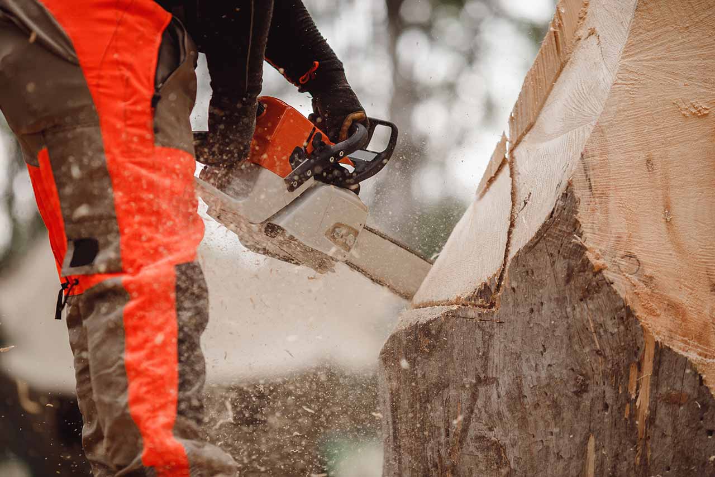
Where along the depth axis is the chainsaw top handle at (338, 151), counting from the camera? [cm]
I'd say 130 cm.

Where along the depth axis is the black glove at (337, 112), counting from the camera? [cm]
I'd say 134 cm.

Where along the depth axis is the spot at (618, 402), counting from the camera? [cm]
I'd say 87 cm.

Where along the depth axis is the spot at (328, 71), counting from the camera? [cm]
I'd say 135 cm.

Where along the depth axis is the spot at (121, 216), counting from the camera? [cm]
I'd say 89 cm.

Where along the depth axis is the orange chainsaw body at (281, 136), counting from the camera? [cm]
I'd say 131 cm.

